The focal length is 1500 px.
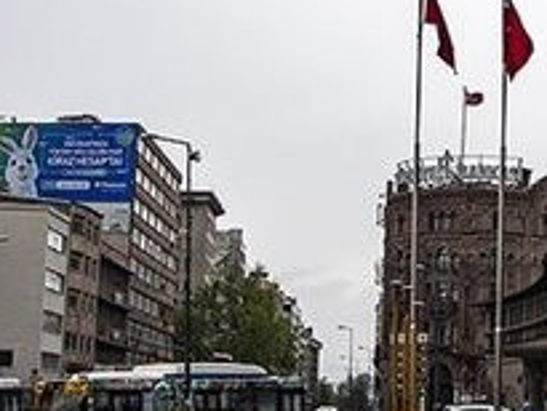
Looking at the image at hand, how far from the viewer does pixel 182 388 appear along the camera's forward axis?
5495 cm

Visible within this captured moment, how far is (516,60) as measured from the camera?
33.6 meters

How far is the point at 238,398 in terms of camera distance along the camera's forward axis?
54.3 metres

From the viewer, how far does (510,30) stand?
111 ft

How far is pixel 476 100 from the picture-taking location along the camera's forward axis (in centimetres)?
4284

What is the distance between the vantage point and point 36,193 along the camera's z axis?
44974mm

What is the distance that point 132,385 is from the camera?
60.4 m
